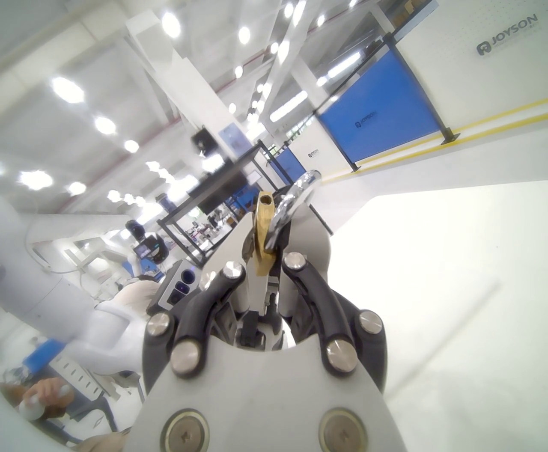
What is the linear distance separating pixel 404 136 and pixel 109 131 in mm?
4332

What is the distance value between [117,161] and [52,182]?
1.129 meters

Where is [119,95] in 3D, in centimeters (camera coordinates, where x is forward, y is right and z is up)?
(281.7, -222.6, 175.5)

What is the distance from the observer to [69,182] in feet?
11.658

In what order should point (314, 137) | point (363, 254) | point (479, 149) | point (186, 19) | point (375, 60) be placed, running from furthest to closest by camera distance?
point (314, 137), point (186, 19), point (375, 60), point (479, 149), point (363, 254)

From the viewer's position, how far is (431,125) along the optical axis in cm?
197.0

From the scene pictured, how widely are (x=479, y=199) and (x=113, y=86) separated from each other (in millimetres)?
3824

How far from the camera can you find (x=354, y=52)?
15.621ft

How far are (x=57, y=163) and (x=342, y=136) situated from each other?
4.434 m

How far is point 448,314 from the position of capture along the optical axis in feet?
0.855

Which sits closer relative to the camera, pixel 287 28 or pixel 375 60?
pixel 375 60

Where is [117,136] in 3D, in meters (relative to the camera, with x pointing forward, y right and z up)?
(3.458, -2.724, 1.414)

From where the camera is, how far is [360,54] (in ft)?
14.972

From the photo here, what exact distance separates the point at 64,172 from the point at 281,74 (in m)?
4.592

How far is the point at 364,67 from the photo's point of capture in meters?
2.106

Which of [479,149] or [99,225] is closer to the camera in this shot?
[479,149]

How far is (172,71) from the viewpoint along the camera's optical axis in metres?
2.334

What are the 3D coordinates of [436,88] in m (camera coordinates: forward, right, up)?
(1.720, 1.441, 1.134)

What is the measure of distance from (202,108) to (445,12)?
241.5 cm

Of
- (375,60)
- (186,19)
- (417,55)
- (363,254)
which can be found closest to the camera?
(363,254)

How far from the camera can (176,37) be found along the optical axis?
2529mm

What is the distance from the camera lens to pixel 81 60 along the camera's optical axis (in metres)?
2.026

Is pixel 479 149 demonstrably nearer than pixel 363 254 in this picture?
No
